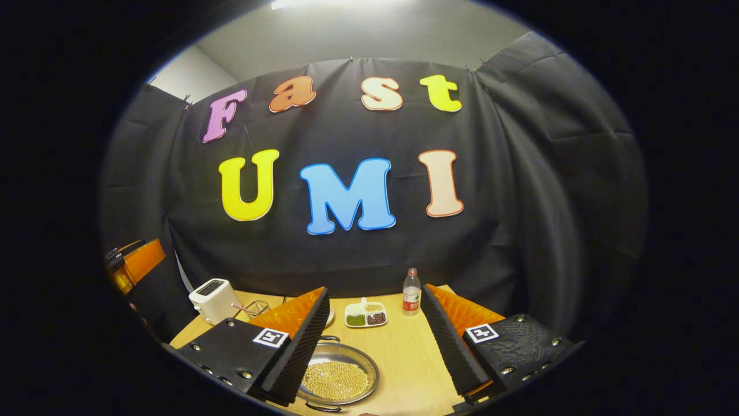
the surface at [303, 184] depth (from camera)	66.0 centimeters.
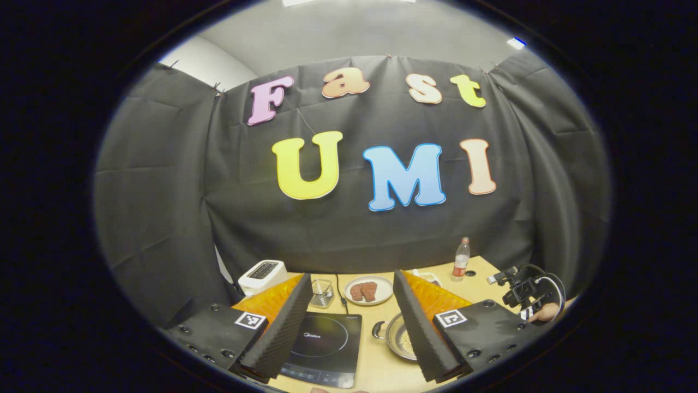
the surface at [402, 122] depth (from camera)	77.9 centimeters.
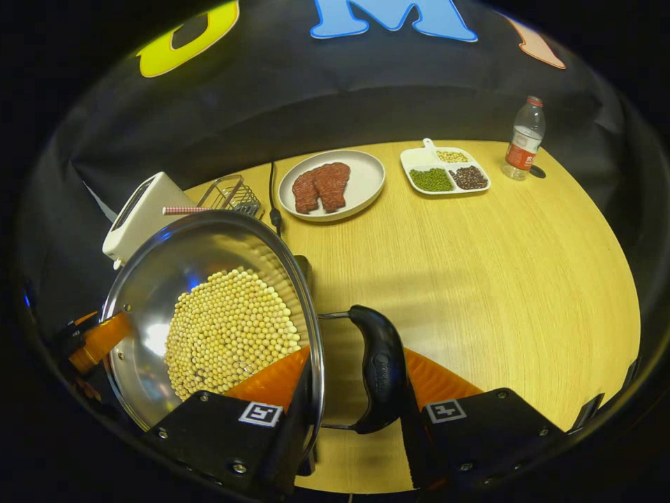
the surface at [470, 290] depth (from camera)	24.5 centimeters.
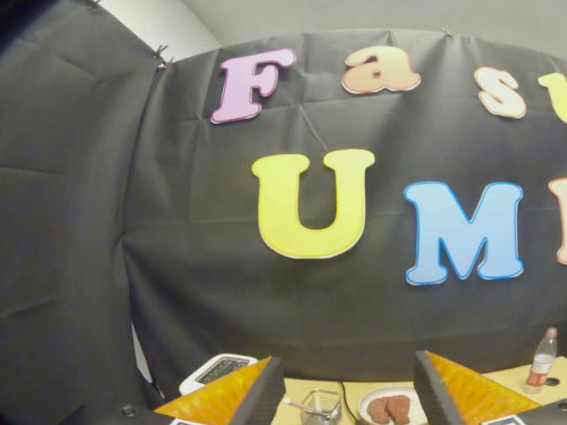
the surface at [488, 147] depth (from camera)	69.9 centimeters.
